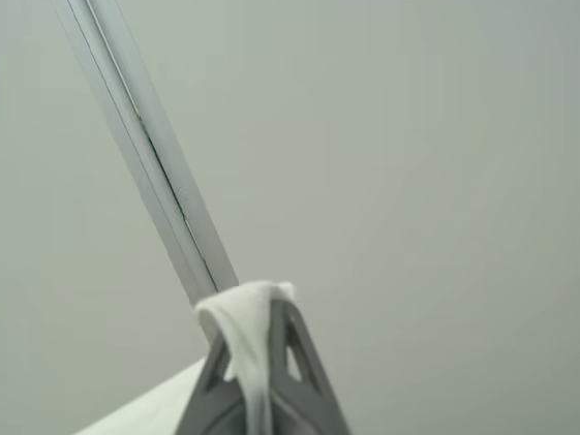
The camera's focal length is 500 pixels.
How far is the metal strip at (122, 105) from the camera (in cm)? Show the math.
True span ~ 6.3 cm
Opposite edges: (104, 114), (154, 91)
Span in pixels = sqrt((154 - 104)**2 + (114 - 91)**2) = 55 px
Distance = focal length * true span / span in pixels = 500 * 6.3 / 55 = 57.3 cm
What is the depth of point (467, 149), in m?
0.56
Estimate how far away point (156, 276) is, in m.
0.60
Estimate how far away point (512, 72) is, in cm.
54.7
